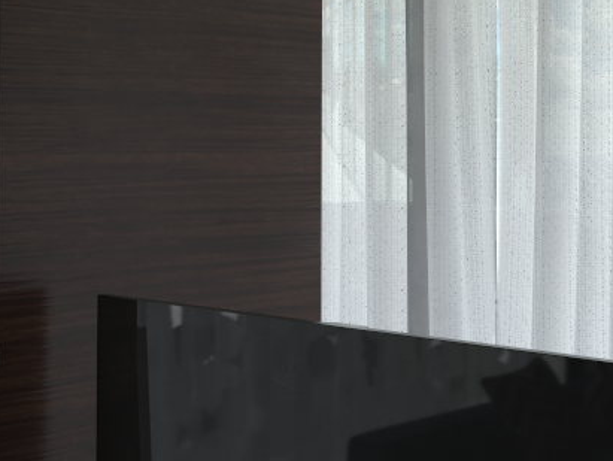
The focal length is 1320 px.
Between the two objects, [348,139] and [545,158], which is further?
[348,139]

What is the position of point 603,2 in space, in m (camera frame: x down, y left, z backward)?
(-0.57, -0.75, -3.24)

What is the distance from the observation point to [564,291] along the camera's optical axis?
3373 millimetres

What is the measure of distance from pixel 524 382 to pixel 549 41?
1.70 metres

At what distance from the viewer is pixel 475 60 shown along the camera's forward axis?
3558mm

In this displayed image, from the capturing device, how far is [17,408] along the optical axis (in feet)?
8.15

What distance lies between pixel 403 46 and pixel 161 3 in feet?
4.18

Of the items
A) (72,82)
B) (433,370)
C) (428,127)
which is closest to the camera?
(433,370)

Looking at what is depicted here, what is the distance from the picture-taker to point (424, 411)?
74.4 inches

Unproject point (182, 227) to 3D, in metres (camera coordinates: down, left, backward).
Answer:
(-0.01, 0.25, -2.71)

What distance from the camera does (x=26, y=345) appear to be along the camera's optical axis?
2.49 m

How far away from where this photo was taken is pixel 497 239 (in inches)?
138

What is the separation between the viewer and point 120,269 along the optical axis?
261 centimetres

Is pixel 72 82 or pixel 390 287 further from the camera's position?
pixel 390 287

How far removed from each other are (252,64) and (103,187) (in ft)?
1.46

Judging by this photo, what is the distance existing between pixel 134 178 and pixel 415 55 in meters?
1.30

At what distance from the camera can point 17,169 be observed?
8.04 ft

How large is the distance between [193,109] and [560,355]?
122 centimetres

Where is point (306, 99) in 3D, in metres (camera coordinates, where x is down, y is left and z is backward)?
(-0.29, 0.00, -2.92)

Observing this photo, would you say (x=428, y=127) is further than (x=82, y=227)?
Yes

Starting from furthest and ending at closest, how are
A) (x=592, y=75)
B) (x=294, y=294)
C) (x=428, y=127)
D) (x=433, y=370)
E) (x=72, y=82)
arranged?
1. (x=428, y=127)
2. (x=592, y=75)
3. (x=294, y=294)
4. (x=72, y=82)
5. (x=433, y=370)

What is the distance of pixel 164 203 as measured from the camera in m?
2.67

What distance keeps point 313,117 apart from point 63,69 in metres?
0.64
